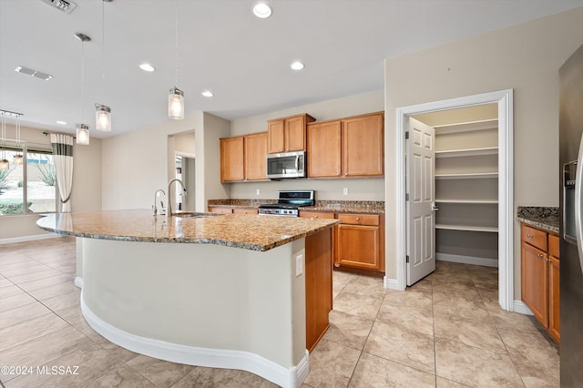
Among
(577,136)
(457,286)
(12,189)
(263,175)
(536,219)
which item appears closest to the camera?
(577,136)

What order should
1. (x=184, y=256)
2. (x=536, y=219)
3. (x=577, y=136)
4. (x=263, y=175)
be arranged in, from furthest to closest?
(x=263, y=175) > (x=536, y=219) > (x=184, y=256) > (x=577, y=136)

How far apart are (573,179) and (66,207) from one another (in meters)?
8.62

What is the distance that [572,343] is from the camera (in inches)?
44.3

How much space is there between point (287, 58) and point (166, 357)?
9.99ft

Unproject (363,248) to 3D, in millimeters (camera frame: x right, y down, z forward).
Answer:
(956, 716, 3225)

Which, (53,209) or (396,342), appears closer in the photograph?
(396,342)

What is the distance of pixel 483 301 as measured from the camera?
2471mm

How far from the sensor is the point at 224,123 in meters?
5.18

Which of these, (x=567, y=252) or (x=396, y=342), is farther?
(x=396, y=342)

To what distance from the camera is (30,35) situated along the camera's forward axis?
7.73ft

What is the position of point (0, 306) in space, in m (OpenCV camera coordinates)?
(-2.93, 1.13, 2.46)

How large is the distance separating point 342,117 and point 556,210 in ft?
8.77

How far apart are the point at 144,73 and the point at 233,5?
1832mm

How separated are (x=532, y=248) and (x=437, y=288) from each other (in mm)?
1074

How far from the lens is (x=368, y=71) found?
3170 mm

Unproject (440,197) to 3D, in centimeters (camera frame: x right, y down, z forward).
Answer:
(234, 5, 383)

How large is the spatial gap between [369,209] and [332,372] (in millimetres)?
2163

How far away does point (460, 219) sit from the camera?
147 inches

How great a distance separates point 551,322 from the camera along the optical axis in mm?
1693

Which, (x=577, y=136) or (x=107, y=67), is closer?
(x=577, y=136)

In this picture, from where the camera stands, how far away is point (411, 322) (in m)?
2.09

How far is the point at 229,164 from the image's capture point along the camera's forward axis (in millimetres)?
4969
